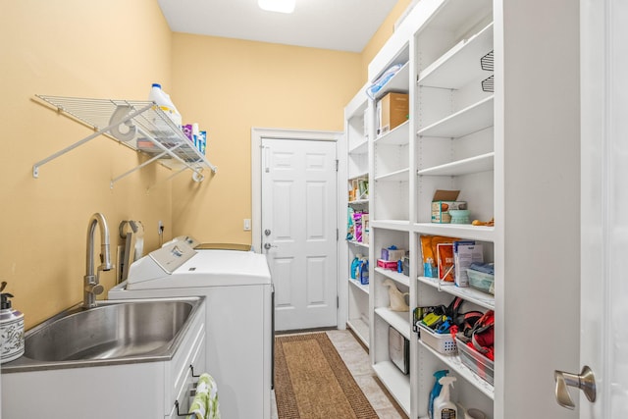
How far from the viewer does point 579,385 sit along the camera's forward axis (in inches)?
23.1

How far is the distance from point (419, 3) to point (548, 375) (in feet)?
6.16

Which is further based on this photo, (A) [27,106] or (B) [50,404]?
(A) [27,106]

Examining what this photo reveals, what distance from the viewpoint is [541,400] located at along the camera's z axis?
1.09 meters

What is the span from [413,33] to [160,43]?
83.6 inches

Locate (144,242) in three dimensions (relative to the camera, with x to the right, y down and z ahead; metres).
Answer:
(-1.26, 0.25, 2.35)

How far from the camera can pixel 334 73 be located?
3453 millimetres

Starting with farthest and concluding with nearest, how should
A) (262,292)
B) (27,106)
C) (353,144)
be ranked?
(353,144)
(262,292)
(27,106)

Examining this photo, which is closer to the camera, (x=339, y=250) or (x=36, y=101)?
(x=36, y=101)

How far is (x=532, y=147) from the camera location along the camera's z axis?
3.72ft

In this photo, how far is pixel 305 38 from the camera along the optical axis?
3.21 metres

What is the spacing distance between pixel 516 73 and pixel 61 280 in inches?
78.1

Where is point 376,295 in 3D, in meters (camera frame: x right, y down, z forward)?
(0.48, 0.67, 2.46)

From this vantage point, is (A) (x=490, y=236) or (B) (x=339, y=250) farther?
(B) (x=339, y=250)

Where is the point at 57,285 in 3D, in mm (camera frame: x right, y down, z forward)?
(-1057, 311, 1303)

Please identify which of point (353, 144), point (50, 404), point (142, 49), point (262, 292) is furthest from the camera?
point (353, 144)

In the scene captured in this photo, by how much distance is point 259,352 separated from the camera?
5.69 ft

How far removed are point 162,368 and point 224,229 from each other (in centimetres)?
230

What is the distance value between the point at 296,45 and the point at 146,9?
1.47 meters

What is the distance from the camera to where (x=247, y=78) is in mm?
3244

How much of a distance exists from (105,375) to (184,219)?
7.64 feet

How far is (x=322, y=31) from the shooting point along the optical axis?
309cm

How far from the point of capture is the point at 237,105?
3.23m
